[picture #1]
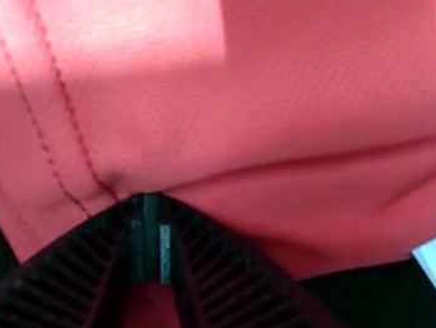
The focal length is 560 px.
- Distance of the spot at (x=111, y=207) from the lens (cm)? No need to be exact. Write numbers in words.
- eleven centimetres
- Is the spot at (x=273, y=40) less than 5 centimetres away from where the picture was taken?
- no
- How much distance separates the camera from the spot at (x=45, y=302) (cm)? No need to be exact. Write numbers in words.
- nine centimetres
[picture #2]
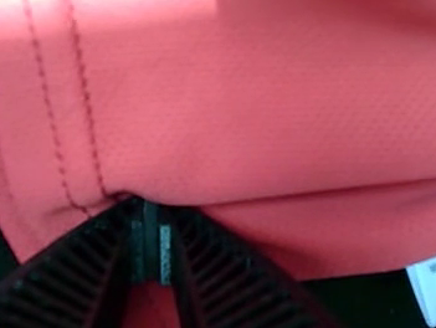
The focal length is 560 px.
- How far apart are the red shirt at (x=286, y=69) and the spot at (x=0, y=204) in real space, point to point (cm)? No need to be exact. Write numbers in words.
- seven centimetres
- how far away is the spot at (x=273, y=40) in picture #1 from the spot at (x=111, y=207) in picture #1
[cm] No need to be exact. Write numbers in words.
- four centimetres
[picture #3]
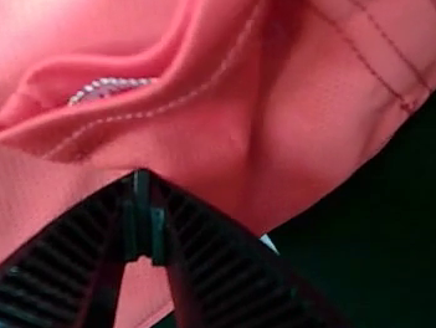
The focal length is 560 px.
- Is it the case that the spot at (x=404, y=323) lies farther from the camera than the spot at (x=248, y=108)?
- yes
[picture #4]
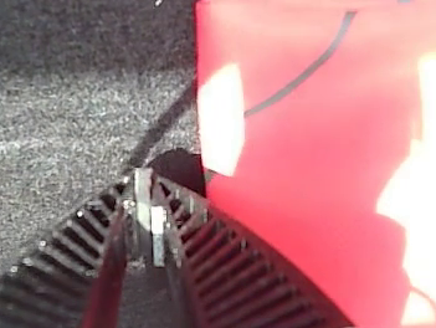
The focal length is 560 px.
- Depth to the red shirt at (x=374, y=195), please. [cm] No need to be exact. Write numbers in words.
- thirteen centimetres
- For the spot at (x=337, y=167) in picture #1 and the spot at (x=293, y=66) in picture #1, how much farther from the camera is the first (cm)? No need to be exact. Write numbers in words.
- two centimetres
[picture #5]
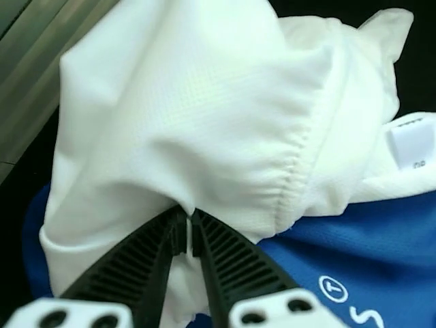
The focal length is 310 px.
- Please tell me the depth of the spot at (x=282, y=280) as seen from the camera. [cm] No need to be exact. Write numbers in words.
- nine centimetres
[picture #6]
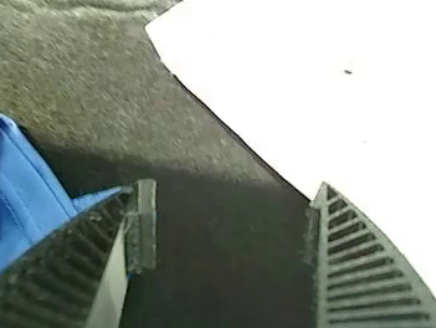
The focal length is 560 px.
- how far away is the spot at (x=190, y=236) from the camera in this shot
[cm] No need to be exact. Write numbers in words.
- twenty-two centimetres
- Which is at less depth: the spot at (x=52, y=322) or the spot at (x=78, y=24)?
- the spot at (x=52, y=322)
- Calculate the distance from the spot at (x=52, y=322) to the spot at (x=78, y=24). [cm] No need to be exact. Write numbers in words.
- thirteen centimetres
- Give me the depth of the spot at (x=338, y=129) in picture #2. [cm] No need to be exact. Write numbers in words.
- twelve centimetres
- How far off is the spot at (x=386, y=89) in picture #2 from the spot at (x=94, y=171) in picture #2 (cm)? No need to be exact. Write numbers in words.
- six centimetres
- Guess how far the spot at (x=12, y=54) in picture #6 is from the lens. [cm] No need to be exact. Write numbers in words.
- twenty centimetres
